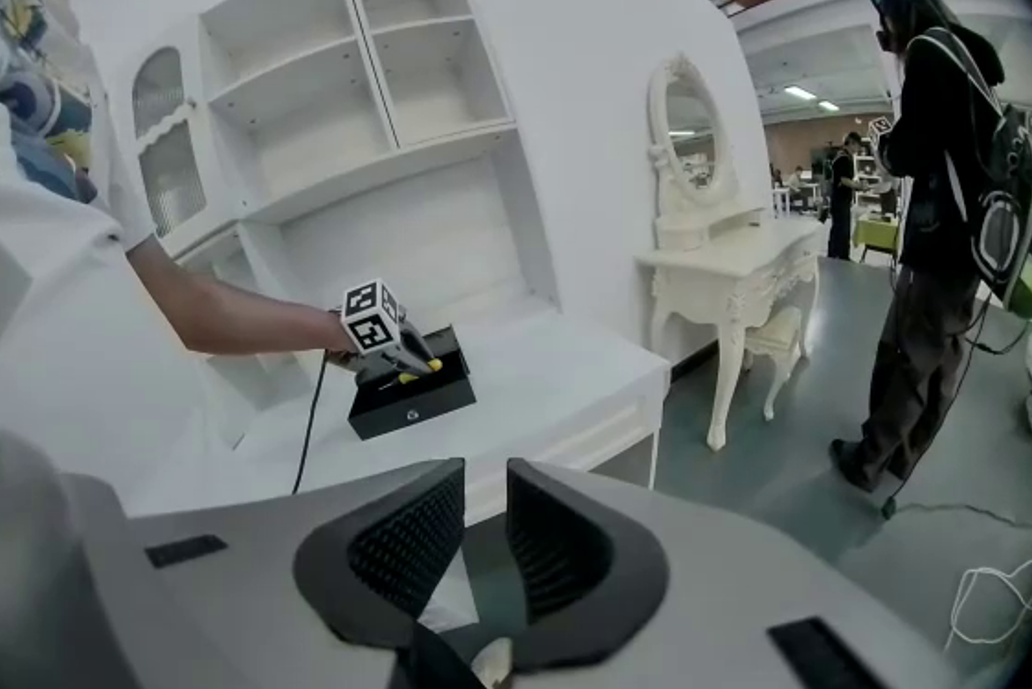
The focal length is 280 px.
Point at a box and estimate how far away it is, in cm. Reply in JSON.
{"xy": [417, 397], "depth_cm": 46.6}
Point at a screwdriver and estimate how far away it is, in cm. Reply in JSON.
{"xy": [436, 364], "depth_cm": 50.3}
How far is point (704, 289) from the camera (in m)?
0.825
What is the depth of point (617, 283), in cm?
106.6
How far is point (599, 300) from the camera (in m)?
1.062
